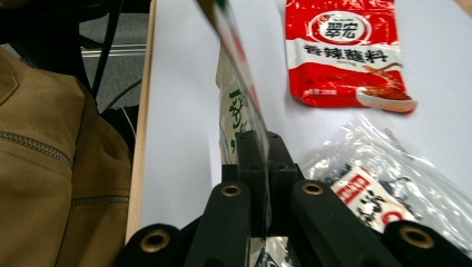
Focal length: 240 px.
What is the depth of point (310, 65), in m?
0.30
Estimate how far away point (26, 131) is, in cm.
19.4
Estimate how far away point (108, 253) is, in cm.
21.4
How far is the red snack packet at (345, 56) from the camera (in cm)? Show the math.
Physical span ≈ 14.8 cm
Endpoints: (287, 56), (399, 56)
Span in pixels = 399 - 287 = 112 px
Distance from the camera = focal length * physical span / span in pixels = 240 * 14.8 / 112 = 31.7 cm
